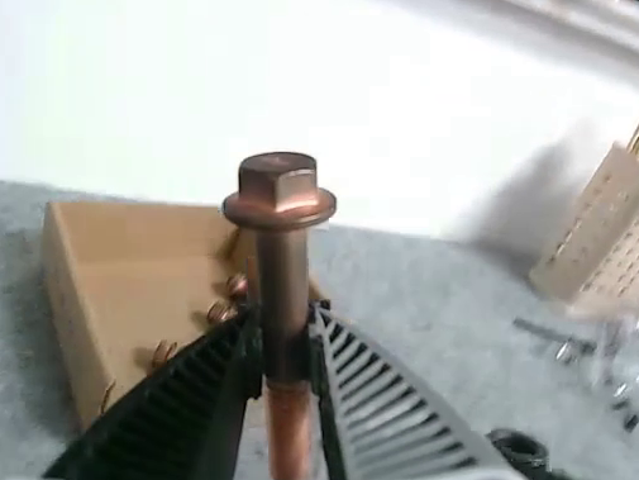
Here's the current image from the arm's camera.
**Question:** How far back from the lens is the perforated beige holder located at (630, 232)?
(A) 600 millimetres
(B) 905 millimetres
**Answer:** (A) 600 millimetres

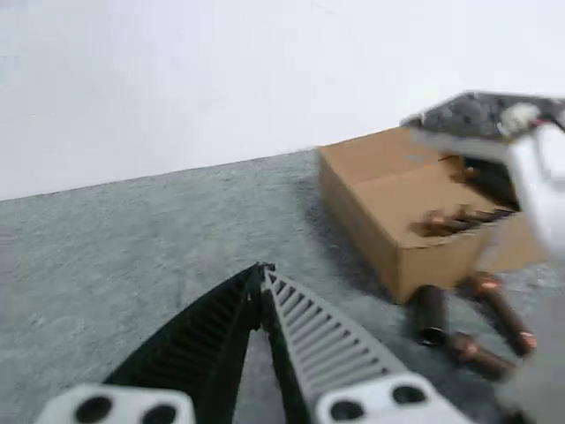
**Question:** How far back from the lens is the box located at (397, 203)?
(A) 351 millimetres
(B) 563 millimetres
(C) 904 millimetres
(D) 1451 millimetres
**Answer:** (A) 351 millimetres

